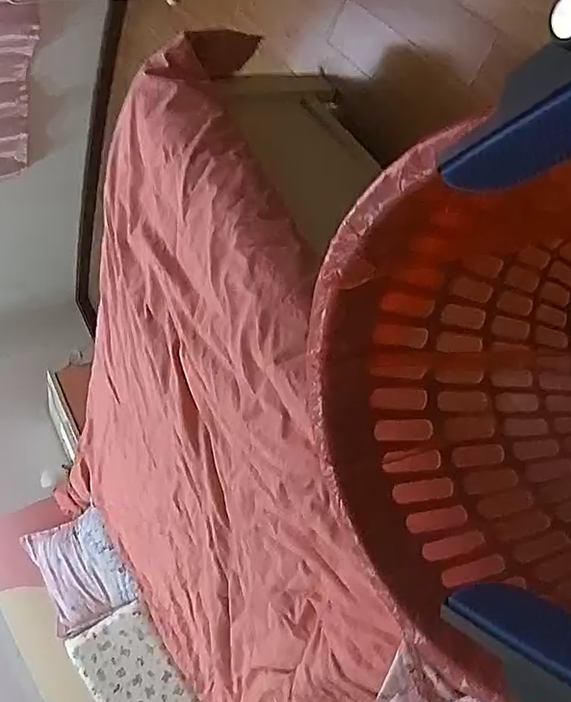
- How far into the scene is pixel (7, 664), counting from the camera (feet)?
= 6.7
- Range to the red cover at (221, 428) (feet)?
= 3.4
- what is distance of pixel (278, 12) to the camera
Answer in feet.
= 4.4
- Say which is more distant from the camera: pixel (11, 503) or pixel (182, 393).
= pixel (11, 503)
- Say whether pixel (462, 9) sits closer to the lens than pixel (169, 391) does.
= yep
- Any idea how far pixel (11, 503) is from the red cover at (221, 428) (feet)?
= 6.4
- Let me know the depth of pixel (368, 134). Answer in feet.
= 4.0
